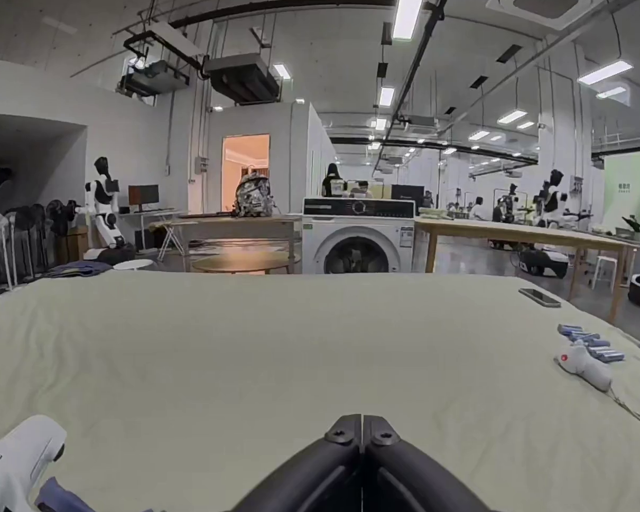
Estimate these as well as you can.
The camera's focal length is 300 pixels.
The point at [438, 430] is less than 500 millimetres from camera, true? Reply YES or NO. YES.
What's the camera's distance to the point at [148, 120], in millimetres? 5359 millimetres.
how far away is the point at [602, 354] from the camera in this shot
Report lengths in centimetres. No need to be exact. 38 centimetres.
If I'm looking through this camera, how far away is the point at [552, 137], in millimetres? 4866 millimetres.
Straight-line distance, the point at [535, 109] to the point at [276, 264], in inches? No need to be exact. 322 inches.
